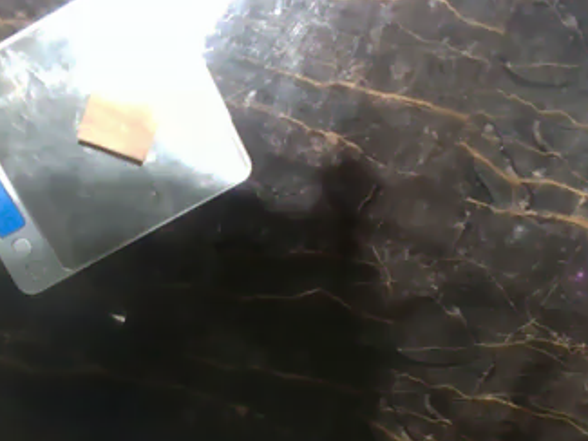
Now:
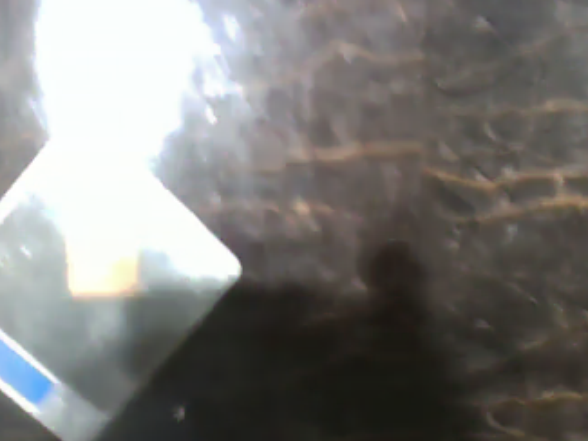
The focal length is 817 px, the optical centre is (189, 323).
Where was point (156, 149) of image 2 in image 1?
[214, 20]
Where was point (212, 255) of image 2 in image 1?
[225, 151]
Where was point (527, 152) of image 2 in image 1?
[563, 162]
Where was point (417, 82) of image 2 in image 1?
[489, 56]
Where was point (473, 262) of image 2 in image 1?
[470, 250]
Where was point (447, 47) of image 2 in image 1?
[530, 28]
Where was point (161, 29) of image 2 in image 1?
out of view
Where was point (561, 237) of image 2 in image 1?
[560, 255]
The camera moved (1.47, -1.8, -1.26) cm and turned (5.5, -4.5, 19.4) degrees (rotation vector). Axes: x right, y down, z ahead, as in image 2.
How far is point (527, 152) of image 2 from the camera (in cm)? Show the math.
Same point in image 1: (563, 162)
Lens distortion: small
Without the rotation = (563, 162) rotated by (-5.5, 4.5, -19.4) degrees = (569, 109)
Parallax in y = 109 - 152 = -43 px
Pixels from centre = 109 - 323 = -214 px
Depth = (focal length * move down - pixels from centre * move ahead) / parallax = (817 * (-1.8) - (-214) * (-1.26)) / (-43) = (-1470.6 - 269.64) / (-43) = -1740.24 / (-43) = 40.5 cm
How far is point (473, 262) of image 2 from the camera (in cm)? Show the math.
Same point in image 1: (470, 250)
Lens distortion: small
Without the rotation = (470, 250) rotated by (-5.5, 4.5, -19.4) degrees = (511, 224)
Parallax in x = 511 - 473 = 38 px
Pixels from centre = 511 - 189 = 322 px
Depth = (focal length * move right - pixels from centre * move ahead) / parallax = (817 * 1.47 - 322 * (-1.26)) / 38 = (1200.99 - (-405.72)) / 38 = 1606.71 / 38 = 42.3 cm
